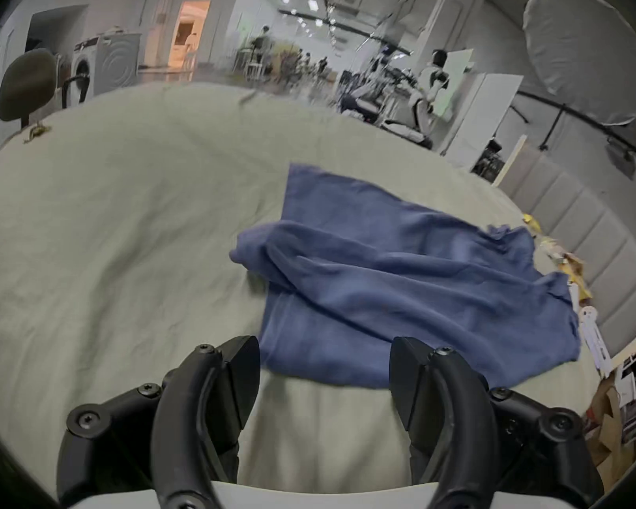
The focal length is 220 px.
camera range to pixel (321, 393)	12.6 cm
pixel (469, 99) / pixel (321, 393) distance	409.7 cm
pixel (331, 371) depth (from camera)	13.3 cm
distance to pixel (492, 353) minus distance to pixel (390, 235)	-10.4 cm
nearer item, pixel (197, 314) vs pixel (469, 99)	pixel (197, 314)
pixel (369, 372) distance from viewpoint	13.7 cm
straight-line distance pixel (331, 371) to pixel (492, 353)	14.3 cm
